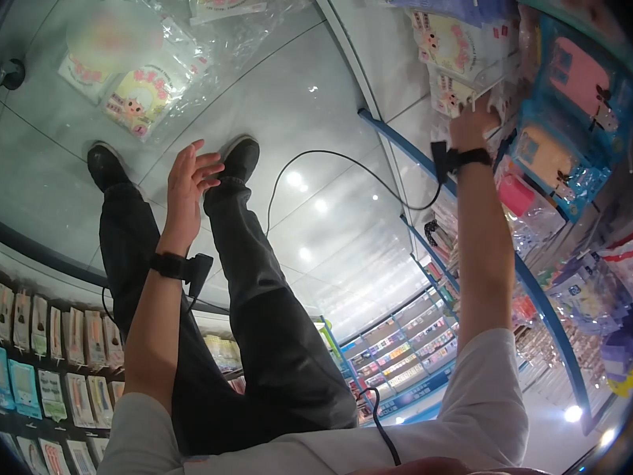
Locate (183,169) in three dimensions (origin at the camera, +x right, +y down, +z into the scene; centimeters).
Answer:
(-19.2, -9.6, 30.5)

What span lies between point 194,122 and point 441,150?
61.5 centimetres

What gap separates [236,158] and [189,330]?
1.670 feet

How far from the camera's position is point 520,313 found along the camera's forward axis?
2.667 feet

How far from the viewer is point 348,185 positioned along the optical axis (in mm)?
1164

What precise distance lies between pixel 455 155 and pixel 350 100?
1.875 ft

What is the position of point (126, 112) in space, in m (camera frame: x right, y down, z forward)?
(-0.448, -0.289, 0.385)

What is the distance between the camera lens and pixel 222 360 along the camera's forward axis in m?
1.211

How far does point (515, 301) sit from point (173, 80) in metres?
1.559

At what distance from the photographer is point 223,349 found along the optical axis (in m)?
1.277

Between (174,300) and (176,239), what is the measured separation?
0.311 ft

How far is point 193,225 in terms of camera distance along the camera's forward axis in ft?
1.149

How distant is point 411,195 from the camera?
4.034 ft

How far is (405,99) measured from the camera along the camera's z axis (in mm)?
692

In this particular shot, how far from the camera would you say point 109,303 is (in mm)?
350

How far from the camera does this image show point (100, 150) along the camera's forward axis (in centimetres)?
42.7

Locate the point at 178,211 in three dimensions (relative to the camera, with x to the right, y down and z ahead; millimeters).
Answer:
(-199, -36, 311)

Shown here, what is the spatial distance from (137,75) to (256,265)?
1.699 feet

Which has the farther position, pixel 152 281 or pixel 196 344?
pixel 196 344
